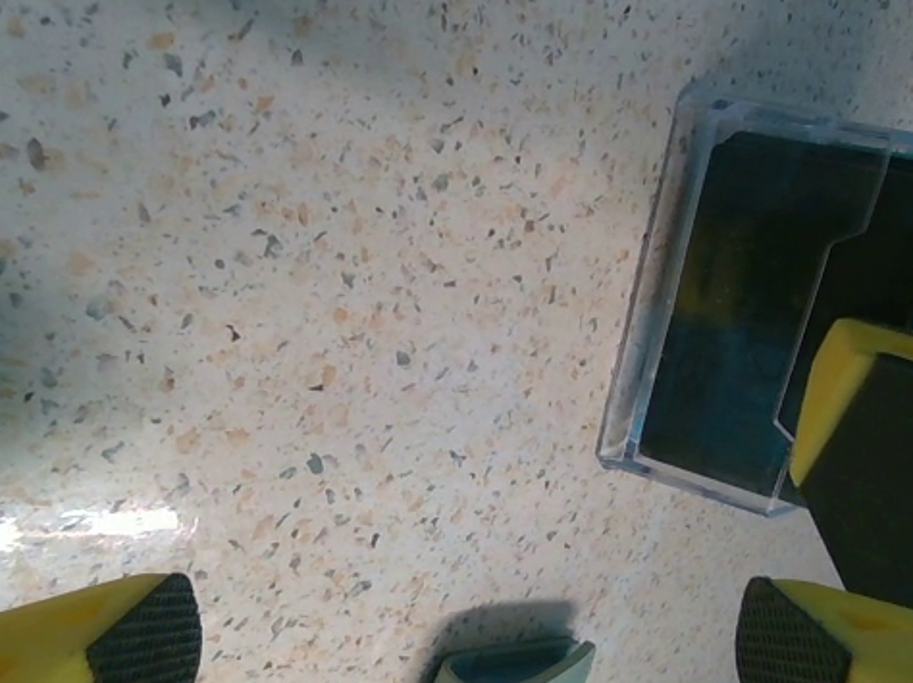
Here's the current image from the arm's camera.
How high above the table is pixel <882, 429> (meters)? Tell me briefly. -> Pixel <882, 429> is 0.072 m above the table.
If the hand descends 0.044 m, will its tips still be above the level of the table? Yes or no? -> yes
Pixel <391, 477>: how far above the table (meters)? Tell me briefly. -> Pixel <391, 477> is 0.000 m above the table.
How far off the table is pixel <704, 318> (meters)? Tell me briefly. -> Pixel <704, 318> is 0.016 m above the table.
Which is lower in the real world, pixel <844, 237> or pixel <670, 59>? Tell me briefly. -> The one that's lower is pixel <670, 59>.
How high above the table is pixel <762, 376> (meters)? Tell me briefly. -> Measured up from the table, pixel <762, 376> is at 0.033 m.
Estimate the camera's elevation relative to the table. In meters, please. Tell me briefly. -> The lens's height over the table is 0.103 m.
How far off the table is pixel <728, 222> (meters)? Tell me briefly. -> Measured up from the table, pixel <728, 222> is at 0.016 m.
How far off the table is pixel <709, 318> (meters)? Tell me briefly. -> Measured up from the table, pixel <709, 318> is at 0.017 m.
